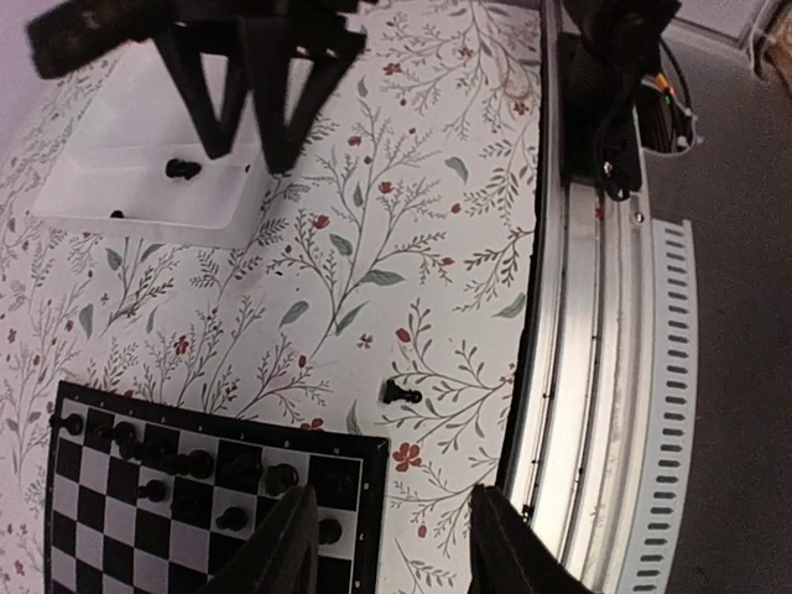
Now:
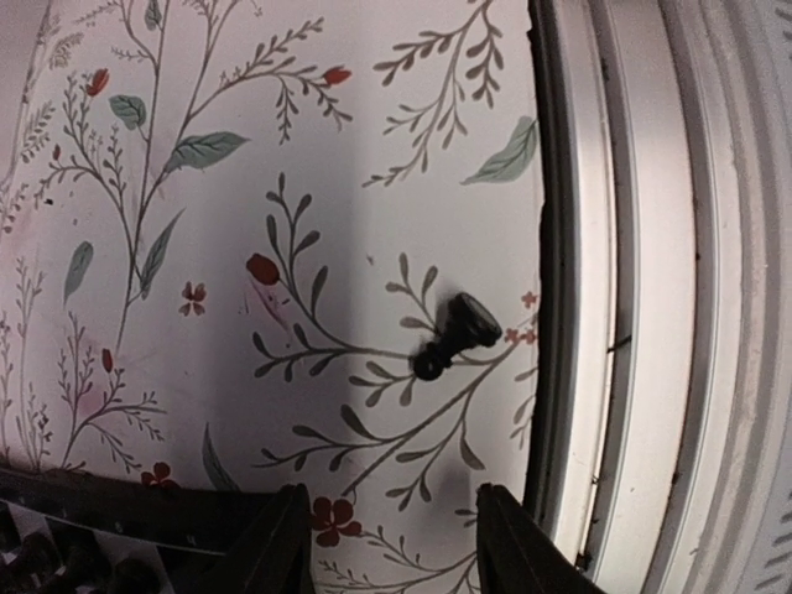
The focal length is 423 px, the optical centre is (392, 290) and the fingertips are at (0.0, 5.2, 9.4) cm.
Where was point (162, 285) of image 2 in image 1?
[349, 332]
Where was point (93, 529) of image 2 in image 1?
[263, 446]
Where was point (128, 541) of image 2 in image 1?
[289, 453]
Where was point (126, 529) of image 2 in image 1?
[293, 445]
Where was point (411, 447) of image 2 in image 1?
[453, 421]
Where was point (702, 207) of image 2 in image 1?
[600, 339]
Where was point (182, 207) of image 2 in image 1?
[367, 300]
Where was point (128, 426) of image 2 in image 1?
[303, 396]
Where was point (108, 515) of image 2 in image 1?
[281, 437]
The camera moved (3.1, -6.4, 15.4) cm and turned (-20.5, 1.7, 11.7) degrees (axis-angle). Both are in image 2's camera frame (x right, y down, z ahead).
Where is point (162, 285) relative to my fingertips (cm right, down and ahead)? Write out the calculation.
Same point in image 1: (349, 332)
Lens distortion: too large to triangulate
Depth by eye ≈ 12.0 cm
Right of the camera ≈ -7.2 cm
Down from the camera ≈ -0.2 cm
Offset = (right, down, depth) − fingertips = (-7.2, -0.2, 12.0) − (0.0, 5.2, 9.4) = (-7.2, -5.4, 2.6) cm
Would closing now pinch that exact spot? no
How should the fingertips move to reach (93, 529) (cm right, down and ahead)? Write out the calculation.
Same point in image 1: (263, 446)
Lens distortion: too large to triangulate
Depth by eye ≈ 10.9 cm
Right of the camera ≈ -10.8 cm
Down from the camera ≈ 8.6 cm
Offset = (right, down, depth) − fingertips = (-10.8, 8.6, 10.9) − (0.0, 5.2, 9.4) = (-10.8, 3.4, 1.5) cm
Would closing now pinch that exact spot? no
